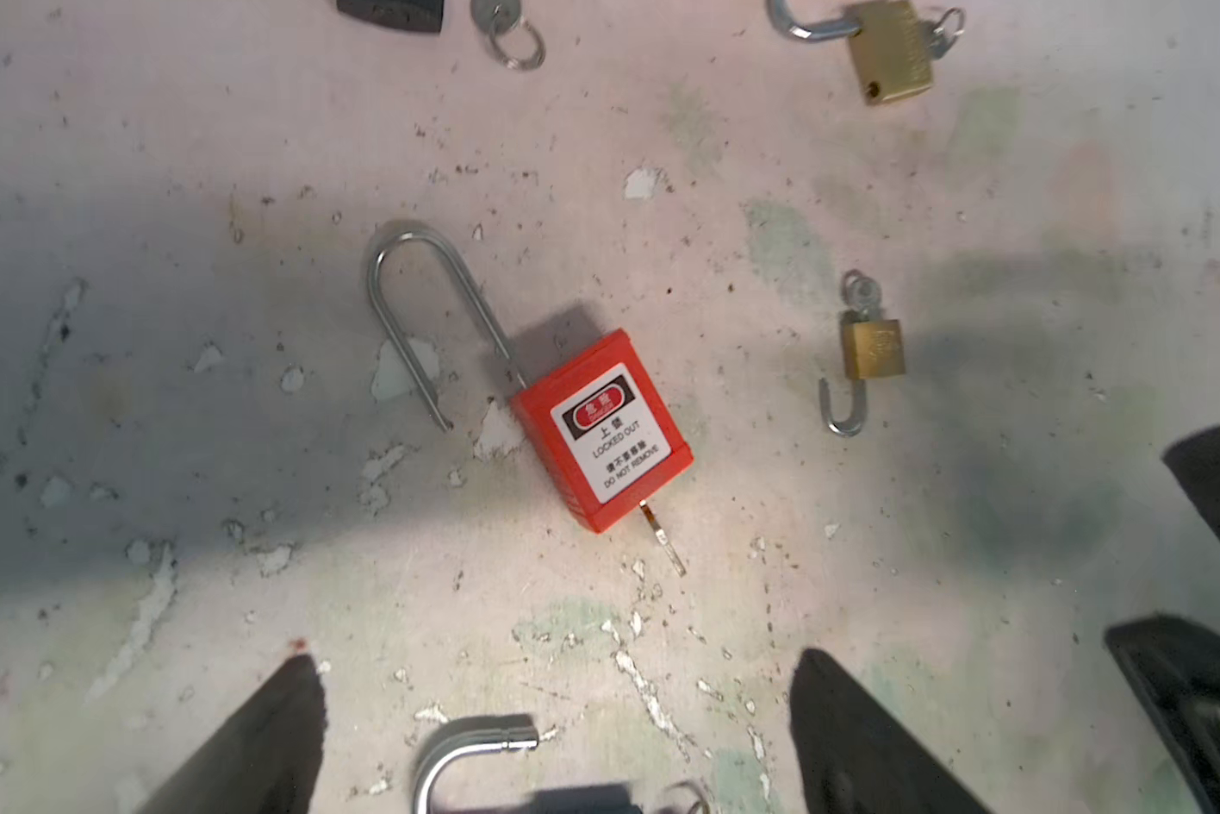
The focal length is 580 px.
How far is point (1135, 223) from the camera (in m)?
0.271
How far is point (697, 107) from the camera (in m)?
0.215
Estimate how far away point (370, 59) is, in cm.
18.5
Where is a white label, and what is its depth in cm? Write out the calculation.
Position in the image: (604, 420)
Edges: (587, 388), (637, 477)
Size in the image = sqrt((637 - 587)^2 + (477 - 388)^2) = 102 px
Physical size ≈ 2.9 cm
Distance = focal length * physical size / size in the image = 580 * 2.9 / 102 = 16.5 cm
